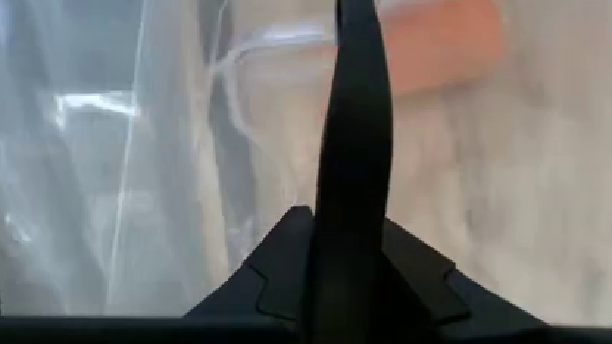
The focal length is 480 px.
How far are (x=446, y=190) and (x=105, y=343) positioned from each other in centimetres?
29.6

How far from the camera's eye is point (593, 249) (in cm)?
29.2

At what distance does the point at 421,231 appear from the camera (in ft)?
1.037

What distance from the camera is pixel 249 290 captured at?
0.069 m

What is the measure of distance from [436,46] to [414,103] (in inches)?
1.57

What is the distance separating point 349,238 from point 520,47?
280 millimetres

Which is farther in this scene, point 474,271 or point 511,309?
point 474,271

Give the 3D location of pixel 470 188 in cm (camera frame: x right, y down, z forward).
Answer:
(10.4, 1.0, 30.9)

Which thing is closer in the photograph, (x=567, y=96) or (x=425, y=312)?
(x=425, y=312)

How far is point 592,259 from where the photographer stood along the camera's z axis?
0.292 m

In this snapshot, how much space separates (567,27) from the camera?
0.296 meters

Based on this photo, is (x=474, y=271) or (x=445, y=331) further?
(x=474, y=271)

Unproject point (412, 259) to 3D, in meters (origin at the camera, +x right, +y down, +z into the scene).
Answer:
(0.017, 0.014, 0.080)

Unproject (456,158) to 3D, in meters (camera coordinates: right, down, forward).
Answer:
(0.096, -0.009, 0.311)

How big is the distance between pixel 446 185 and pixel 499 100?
0.063m

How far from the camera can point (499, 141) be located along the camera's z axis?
1.001 ft

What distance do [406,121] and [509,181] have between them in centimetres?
7.4

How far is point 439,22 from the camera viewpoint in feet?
1.027

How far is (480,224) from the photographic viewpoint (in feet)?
1.008

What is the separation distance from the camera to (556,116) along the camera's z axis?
29.7 centimetres

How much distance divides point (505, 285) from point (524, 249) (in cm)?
2.6
